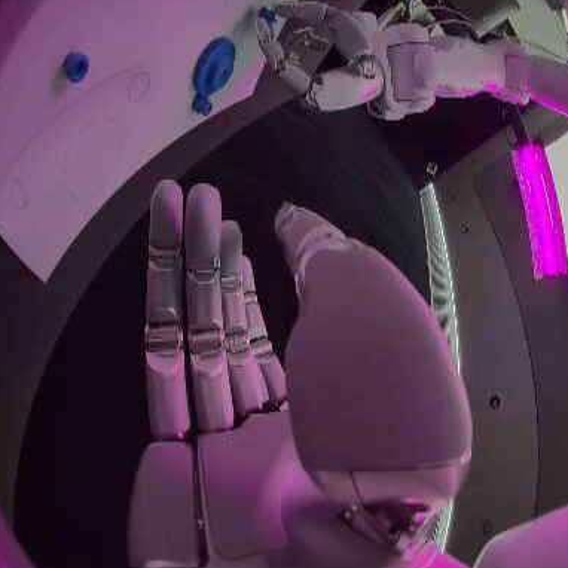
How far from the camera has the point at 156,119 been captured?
0.532ft

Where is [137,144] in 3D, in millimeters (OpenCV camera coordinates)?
(-154, -116, 160)

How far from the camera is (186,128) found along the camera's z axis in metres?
0.222

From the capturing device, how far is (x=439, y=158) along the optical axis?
208.4 centimetres

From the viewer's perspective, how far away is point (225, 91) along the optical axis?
9.41 inches

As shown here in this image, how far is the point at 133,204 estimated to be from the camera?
215mm

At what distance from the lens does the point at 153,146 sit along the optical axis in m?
0.186

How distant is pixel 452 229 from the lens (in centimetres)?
179.0

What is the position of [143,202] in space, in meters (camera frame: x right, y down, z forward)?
(-0.201, -0.092, 0.238)

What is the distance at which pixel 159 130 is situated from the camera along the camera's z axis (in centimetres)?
17.8

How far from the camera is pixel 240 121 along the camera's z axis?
1.263 feet

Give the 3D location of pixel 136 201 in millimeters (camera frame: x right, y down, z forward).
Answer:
(-197, -88, 218)
